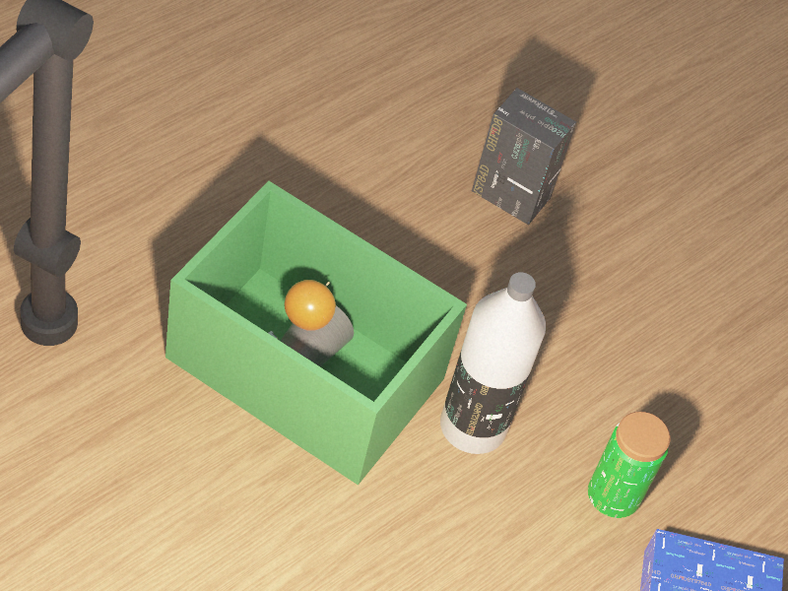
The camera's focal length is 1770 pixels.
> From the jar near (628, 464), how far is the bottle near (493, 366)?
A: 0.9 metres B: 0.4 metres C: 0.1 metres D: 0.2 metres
D
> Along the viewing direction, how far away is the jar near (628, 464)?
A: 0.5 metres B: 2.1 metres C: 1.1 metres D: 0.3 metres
B
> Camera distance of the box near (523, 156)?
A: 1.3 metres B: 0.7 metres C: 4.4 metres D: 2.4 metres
D
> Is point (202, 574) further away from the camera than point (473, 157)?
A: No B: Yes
A
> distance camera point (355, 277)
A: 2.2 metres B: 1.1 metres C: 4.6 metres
A
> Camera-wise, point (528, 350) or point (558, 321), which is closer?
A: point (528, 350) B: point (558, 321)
A
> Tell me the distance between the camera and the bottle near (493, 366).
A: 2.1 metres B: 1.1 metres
A
